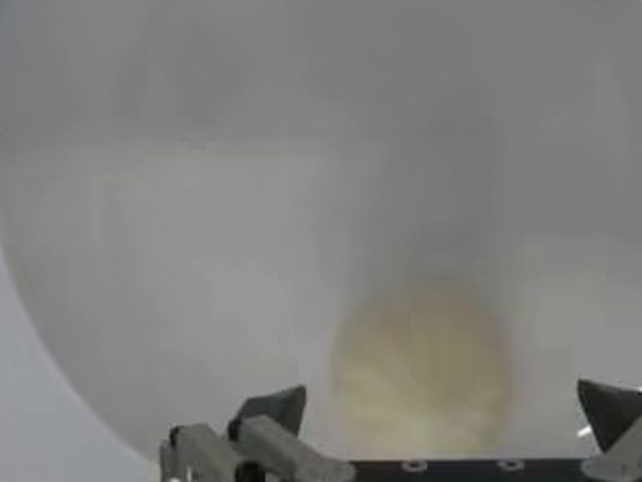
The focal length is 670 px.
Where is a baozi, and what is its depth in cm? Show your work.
Position in the image: (420, 367)
Edges: (333, 371), (509, 371)
Span in pixels = 509 − 333 = 176 px
Physical span ≈ 8.1 cm
Depth = focal length × physical span ÷ span in pixels = 670 × 8.1 ÷ 176 = 30.8 cm
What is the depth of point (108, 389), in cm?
27.9
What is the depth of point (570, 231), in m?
0.303
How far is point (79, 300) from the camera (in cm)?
26.6
